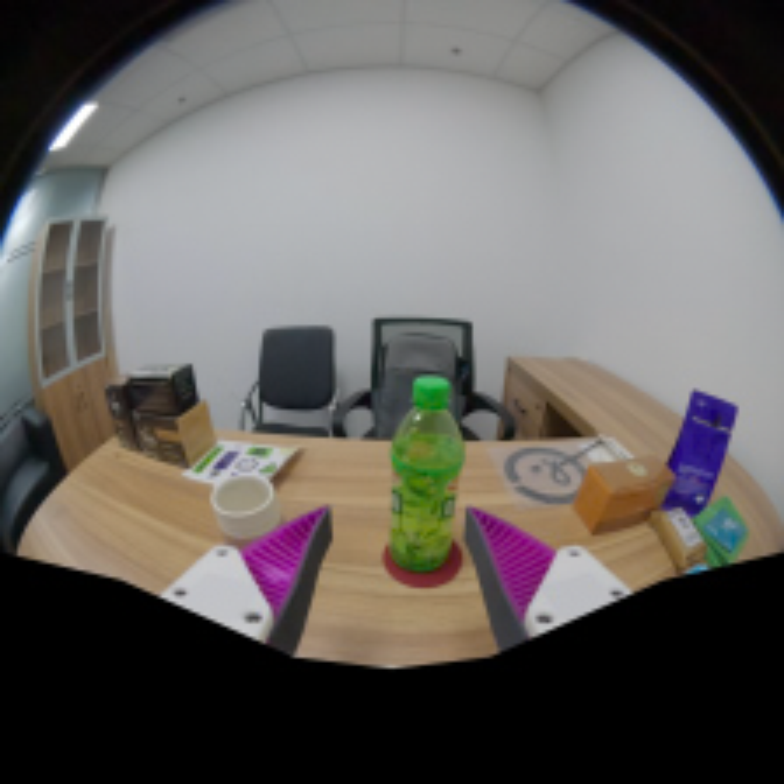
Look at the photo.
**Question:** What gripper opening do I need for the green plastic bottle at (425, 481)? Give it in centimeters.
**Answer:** 5 centimeters

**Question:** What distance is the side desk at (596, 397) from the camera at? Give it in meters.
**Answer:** 0.79 meters

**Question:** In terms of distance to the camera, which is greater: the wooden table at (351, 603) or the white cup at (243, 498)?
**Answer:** The white cup

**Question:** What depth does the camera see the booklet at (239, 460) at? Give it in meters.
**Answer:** 0.47 meters

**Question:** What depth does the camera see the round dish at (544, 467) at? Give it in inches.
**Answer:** 18 inches

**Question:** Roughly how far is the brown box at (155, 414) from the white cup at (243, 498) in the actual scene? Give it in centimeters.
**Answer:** 26 centimeters

